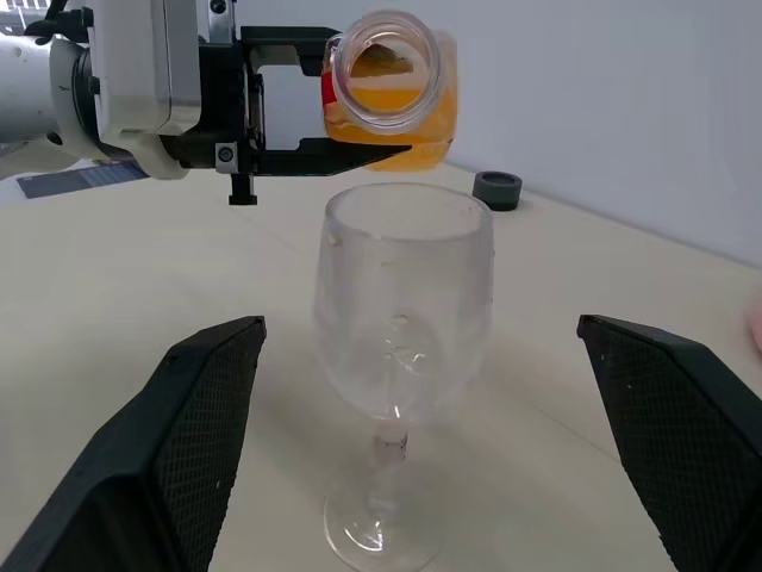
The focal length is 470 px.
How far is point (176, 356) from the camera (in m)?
0.075
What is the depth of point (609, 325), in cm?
9.4
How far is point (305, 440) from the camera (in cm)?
28.6
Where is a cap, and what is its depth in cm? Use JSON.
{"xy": [495, 187], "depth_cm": 60.8}
